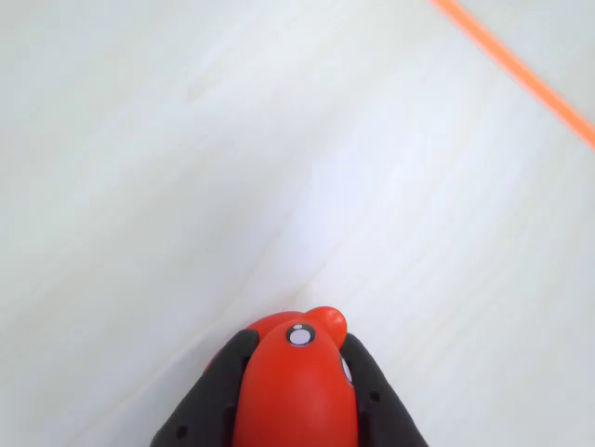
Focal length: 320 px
**Can you tell how far point (20, 157) is from the camera? (in cm)**
Around 15.8 centimetres.

**I'm checking: point (15, 414) further than 5 centimetres from the camera?**
Yes

**Does point (349, 297) lie beyond 7 centimetres of the camera?**
Yes

**Can you estimate how far point (349, 297) is from point (20, 157)? (in cm)**
17.2 centimetres

